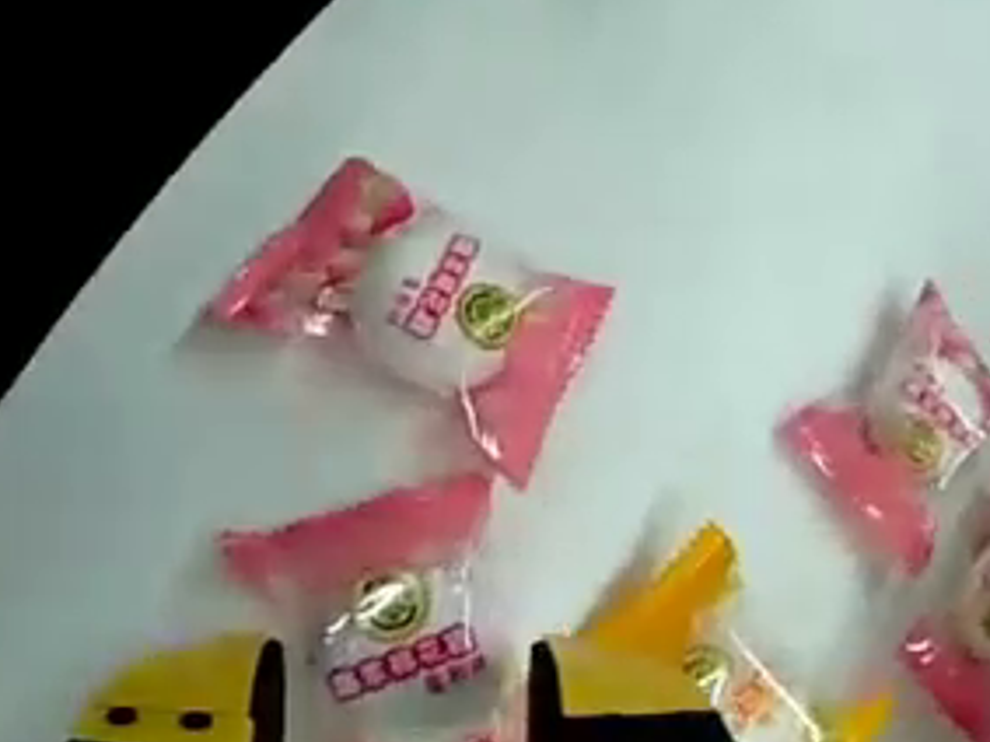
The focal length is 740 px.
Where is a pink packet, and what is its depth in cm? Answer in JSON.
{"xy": [449, 313], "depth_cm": 14.6}
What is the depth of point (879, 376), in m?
0.164
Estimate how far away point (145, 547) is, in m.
0.140
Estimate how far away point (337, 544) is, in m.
0.130
